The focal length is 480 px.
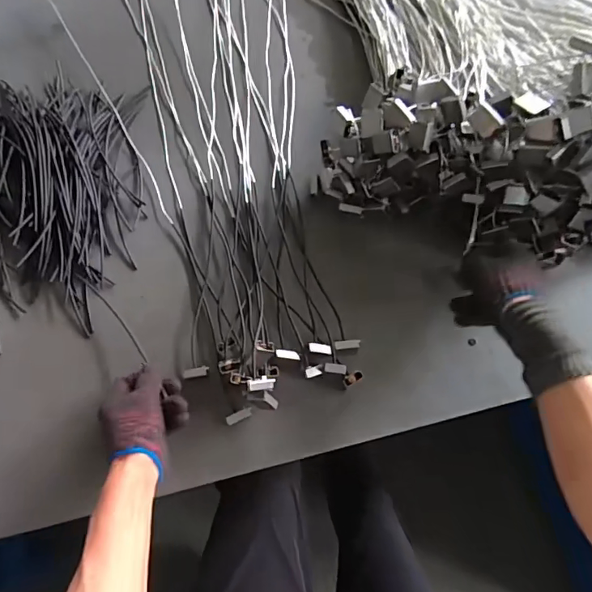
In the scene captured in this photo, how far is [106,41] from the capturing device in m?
0.841

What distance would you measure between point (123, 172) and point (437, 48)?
512mm

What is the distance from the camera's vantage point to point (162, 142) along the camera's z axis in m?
0.764

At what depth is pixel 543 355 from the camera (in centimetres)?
48.0

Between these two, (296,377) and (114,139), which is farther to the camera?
(114,139)

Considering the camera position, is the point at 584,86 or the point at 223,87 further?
the point at 223,87

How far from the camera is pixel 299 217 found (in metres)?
0.715

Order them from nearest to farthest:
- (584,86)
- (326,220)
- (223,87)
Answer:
(584,86) → (326,220) → (223,87)

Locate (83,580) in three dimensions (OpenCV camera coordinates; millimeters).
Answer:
(-193, 257, 412)

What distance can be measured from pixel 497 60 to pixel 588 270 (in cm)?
31.9

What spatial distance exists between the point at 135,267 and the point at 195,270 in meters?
0.089

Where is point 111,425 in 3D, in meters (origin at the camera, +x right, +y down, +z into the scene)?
(-0.211, 0.147, 0.521)

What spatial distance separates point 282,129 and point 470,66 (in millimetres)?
281

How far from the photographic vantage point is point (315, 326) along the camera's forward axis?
64.3 centimetres

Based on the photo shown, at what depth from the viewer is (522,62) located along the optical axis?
0.680 metres

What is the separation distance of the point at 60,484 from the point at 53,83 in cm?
65.9

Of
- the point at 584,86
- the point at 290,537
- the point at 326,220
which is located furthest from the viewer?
the point at 326,220

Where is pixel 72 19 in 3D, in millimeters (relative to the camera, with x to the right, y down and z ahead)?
(-417, -511, 857)

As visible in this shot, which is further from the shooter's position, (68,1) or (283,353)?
(68,1)

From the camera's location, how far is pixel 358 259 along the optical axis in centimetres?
71.9

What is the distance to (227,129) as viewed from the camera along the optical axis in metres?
0.771

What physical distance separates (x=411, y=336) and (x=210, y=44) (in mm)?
611

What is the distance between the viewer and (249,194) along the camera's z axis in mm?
723
